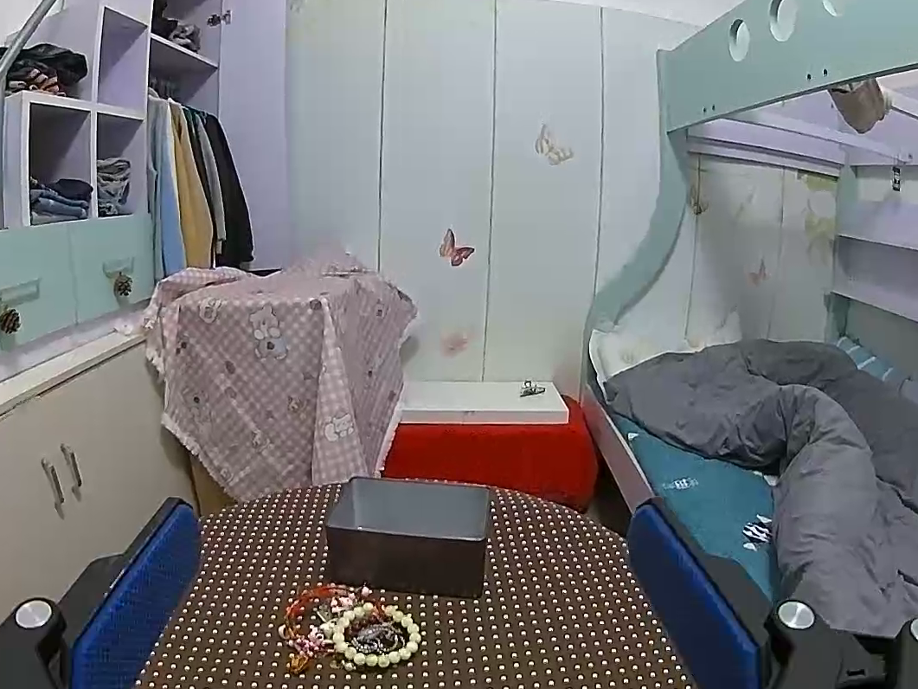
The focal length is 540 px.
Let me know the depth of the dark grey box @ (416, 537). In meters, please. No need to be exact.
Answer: 0.44
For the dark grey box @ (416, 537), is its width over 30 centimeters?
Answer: No.
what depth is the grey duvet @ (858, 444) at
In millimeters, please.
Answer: 787
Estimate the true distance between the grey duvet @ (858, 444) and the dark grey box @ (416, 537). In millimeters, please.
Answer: 961
